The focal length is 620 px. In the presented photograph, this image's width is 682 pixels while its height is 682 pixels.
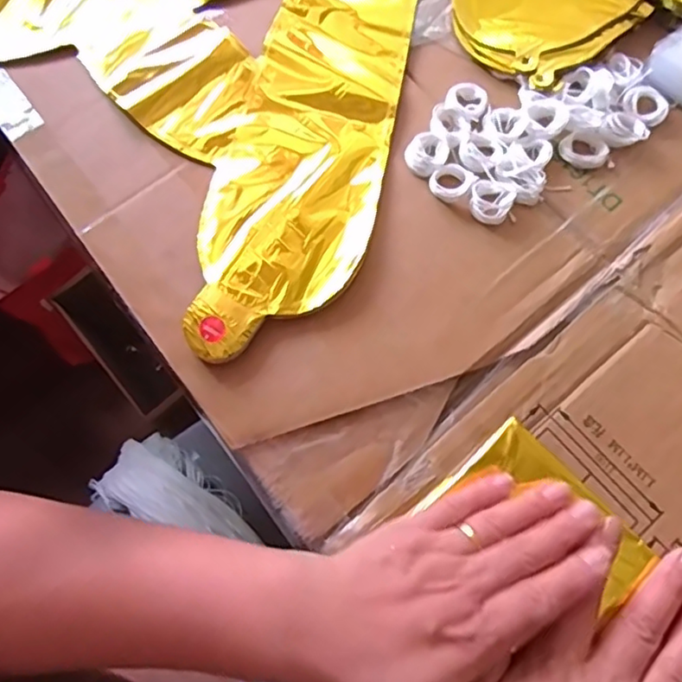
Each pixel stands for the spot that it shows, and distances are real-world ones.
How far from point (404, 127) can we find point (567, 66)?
0.407 feet

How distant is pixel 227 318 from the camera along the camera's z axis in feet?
1.205

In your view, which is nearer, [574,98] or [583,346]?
[583,346]

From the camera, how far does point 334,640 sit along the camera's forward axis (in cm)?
28.6

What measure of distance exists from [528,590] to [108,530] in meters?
0.203

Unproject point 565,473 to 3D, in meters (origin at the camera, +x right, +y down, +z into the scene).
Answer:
(0.121, 0.071, 0.348)

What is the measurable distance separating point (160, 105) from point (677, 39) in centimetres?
35.6

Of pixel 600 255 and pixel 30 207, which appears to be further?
pixel 30 207

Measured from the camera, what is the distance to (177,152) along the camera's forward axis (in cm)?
42.1

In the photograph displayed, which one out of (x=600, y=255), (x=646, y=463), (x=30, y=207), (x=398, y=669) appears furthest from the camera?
(x=30, y=207)

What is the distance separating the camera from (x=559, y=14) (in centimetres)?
44.1

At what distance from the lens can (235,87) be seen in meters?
0.434

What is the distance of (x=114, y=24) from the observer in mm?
483

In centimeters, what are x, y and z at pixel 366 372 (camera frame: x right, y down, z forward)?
(1.5, 1.8, 36.9)

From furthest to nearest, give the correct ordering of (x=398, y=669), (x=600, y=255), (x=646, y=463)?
1. (x=600, y=255)
2. (x=646, y=463)
3. (x=398, y=669)

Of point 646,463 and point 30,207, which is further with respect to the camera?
point 30,207

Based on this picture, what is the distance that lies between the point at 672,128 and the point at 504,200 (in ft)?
0.470

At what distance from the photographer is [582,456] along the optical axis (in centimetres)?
35.8

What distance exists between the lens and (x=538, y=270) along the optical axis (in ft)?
1.279

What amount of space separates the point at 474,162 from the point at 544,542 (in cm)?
23.1

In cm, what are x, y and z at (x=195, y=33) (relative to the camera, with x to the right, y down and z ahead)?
(-11.0, -23.3, 45.2)

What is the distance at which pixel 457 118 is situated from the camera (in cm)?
41.5

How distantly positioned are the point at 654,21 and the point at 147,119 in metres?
0.376
